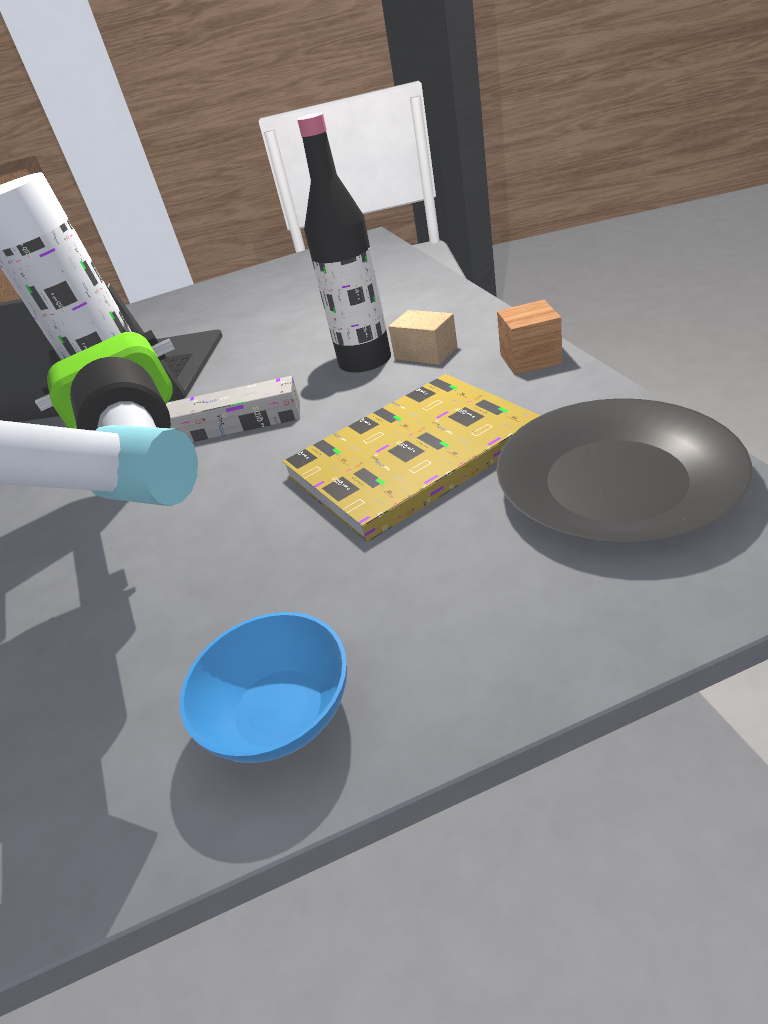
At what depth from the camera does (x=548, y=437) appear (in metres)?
0.668

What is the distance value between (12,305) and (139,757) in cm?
59.0

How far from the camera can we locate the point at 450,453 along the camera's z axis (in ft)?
2.184

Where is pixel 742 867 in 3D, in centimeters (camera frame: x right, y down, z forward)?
(51.0, 50.5, 92.6)

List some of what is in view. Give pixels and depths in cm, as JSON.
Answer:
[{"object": "plate", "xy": [624, 469], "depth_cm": 62.0}]

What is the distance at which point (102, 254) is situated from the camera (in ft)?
9.788

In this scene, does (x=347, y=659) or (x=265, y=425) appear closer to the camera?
(x=347, y=659)

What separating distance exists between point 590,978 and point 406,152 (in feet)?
5.905

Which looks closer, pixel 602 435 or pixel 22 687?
pixel 22 687

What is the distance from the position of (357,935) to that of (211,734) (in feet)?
2.230

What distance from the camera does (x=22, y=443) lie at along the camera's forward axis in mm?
397

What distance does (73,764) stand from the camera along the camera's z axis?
1.588ft

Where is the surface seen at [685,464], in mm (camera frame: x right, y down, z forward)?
(282, -44, 609)

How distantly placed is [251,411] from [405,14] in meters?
1.914

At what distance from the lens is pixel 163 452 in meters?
0.430

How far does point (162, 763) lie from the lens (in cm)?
47.0

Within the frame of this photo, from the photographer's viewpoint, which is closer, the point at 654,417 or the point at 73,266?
the point at 73,266

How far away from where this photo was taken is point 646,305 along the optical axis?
2.328 m
